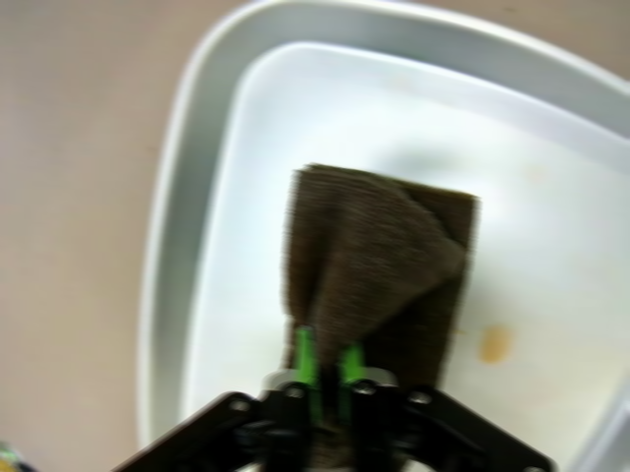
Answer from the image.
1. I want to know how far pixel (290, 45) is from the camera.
It's about 15.1 cm away.
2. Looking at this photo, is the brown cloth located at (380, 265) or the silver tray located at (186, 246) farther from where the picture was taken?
The more distant is the silver tray.
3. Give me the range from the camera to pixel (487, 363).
Somewhere near 15.5 cm.
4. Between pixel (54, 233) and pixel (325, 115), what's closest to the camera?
Pixel (325, 115) is nearer.
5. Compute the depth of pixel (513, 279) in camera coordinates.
Roughly 14.8 cm.
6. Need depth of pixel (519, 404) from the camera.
I'd estimate 15.4 cm.
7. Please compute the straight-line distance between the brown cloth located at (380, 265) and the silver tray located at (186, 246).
Close to 9.5 cm.
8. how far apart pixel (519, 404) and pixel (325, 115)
approx 17.5 cm
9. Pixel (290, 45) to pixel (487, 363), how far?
Best guess: 17.8 cm.
